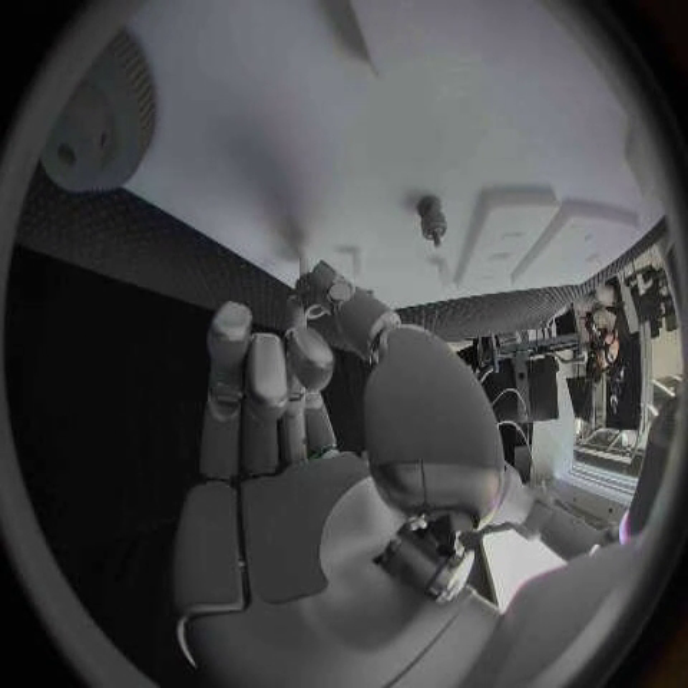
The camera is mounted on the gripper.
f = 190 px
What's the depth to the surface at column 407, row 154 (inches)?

2.6

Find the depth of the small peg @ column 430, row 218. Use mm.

86

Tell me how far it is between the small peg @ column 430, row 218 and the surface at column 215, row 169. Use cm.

10.7

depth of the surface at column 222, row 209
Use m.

0.086

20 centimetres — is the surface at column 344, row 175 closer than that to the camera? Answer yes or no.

Yes.

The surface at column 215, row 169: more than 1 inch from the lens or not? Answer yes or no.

Yes.

